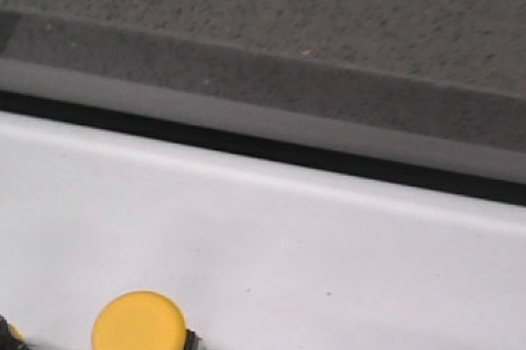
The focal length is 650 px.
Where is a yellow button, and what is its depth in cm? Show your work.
Pixel: (139, 330)
Edges: (92, 336), (185, 336)
Apparent size = 185 - 92 = 93 px
True size ~ 3.8 cm
Depth = focal length * true size / apparent size = 650 * 3.8 / 93 = 26.6 cm
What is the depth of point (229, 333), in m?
0.345
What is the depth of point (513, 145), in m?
0.326
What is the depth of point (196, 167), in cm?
39.0
